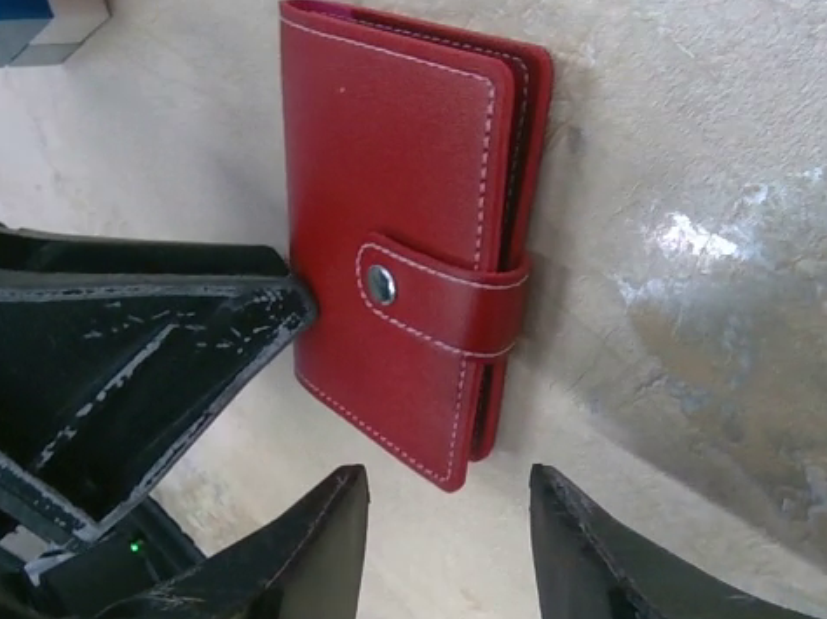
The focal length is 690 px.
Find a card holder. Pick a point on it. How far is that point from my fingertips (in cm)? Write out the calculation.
Where the fingertips would meet: pixel (445, 480), depth ≈ 14.9 cm
Card holder: pixel (412, 117), depth ≈ 13.7 cm
Ahead = object depth - fingertip depth = 13.7 - 14.9 = -1.2 cm
Right of the fingertips ≈ -0.6 cm
Down from the fingertips ≈ -7.4 cm
Straight-line distance = √(ahead² + right² + down²) = √((-1.2)² + (-0.6)² + (-7.4)²) = 7.5 cm
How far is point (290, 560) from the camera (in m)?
0.090
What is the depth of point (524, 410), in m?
0.175
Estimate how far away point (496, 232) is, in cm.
13.7
